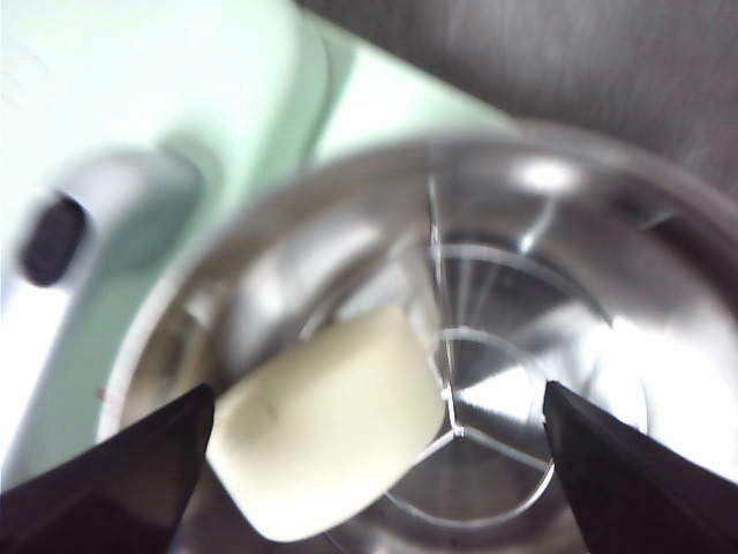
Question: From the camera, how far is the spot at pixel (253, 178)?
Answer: 16.2 cm.

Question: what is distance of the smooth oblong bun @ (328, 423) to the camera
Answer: 11.8 cm.

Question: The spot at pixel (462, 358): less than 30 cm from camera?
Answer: Yes.

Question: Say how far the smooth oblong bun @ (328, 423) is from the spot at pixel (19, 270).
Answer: 8.5 cm.

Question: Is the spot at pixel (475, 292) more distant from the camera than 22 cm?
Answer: No.

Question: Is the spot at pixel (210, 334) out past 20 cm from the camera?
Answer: No.

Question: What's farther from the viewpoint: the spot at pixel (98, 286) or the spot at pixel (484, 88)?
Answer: The spot at pixel (484, 88).

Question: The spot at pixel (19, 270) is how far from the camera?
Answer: 12.8 cm.

